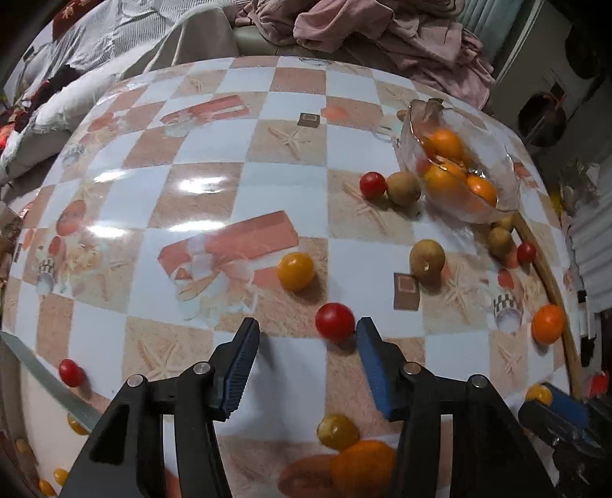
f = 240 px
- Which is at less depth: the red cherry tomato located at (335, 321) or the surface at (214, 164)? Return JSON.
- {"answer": "red cherry tomato located at (335, 321)"}
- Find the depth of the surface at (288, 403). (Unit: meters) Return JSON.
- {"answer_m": 0.115}
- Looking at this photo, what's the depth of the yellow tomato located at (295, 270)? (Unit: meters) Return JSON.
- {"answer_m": 0.127}
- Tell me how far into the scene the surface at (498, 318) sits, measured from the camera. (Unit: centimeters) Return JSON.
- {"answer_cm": 14.5}
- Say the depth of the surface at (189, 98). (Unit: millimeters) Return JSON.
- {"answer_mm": 205}
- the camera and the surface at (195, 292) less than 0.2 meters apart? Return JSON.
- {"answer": true}
